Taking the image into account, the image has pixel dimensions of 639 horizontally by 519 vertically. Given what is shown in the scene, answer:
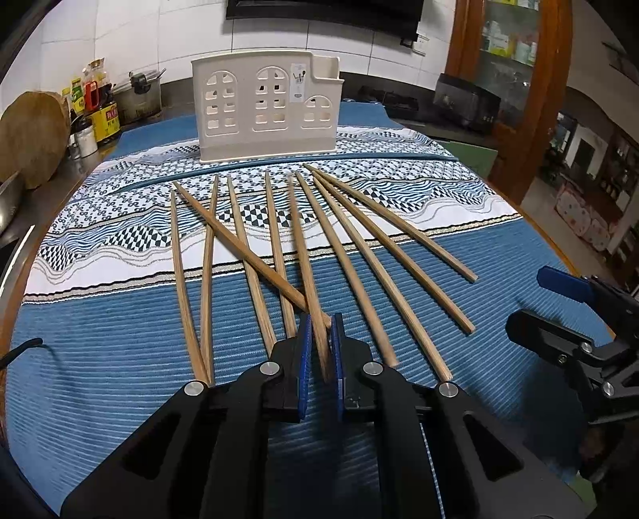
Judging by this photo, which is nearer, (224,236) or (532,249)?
(224,236)

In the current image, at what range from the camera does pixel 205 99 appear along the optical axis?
0.224 meters

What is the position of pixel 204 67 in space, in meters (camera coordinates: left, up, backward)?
(0.135, 0.219, -0.194)

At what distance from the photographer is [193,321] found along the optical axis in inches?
5.45

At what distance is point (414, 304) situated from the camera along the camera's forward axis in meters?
0.166

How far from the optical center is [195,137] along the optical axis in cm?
37.2

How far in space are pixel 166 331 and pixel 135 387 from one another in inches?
1.74

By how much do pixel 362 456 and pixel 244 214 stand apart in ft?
0.687

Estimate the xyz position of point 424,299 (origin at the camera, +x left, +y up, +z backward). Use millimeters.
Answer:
(-76, -31, -170)

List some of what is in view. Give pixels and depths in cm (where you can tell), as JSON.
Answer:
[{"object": "cream plastic utensil holder", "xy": [268, 110], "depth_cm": 25.6}, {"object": "yellow tin", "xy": [96, 108]}, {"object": "round wooden board", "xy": [32, 136]}, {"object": "blue patterned cloth", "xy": [120, 359]}]

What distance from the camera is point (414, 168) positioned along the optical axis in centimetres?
32.5

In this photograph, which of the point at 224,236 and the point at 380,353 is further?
the point at 224,236

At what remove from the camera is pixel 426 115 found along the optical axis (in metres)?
0.858

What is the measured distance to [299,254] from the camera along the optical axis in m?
0.182

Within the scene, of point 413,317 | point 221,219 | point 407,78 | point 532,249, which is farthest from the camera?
point 407,78

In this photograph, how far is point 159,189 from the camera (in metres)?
0.238

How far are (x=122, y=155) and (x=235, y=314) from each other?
43.7cm

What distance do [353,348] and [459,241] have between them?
7.42 inches
